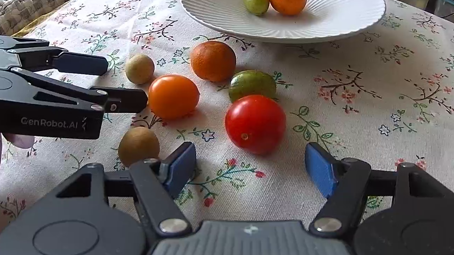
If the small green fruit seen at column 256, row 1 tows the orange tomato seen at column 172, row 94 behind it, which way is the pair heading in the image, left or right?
Right
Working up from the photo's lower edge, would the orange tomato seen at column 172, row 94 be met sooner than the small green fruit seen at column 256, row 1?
Yes
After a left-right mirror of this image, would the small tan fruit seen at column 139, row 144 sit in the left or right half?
Right
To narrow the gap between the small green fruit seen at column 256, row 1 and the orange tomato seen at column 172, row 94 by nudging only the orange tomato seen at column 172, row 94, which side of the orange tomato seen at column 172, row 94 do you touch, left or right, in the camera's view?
Left
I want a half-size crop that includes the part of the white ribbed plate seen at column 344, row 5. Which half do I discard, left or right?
Left
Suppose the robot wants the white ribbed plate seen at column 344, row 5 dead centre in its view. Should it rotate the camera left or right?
Right
